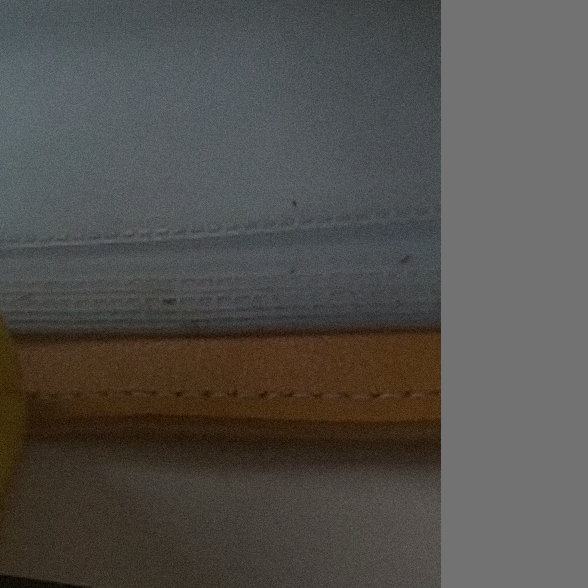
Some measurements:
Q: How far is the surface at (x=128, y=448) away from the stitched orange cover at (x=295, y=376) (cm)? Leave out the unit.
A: 2.1
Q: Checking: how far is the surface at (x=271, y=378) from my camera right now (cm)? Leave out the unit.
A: 8.5
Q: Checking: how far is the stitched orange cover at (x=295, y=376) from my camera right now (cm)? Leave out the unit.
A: 8.5
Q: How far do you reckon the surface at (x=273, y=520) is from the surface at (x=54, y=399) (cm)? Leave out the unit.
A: 2.7
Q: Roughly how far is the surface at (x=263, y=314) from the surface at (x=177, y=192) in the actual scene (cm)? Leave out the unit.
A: 2.0
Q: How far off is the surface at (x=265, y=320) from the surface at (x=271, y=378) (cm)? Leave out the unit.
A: 0.6
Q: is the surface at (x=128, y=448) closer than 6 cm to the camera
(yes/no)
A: No
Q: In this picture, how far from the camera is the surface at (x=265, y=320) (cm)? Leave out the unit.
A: 8.8
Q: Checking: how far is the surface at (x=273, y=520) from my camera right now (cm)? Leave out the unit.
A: 8.3
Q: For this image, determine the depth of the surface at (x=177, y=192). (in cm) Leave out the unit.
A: 9.9
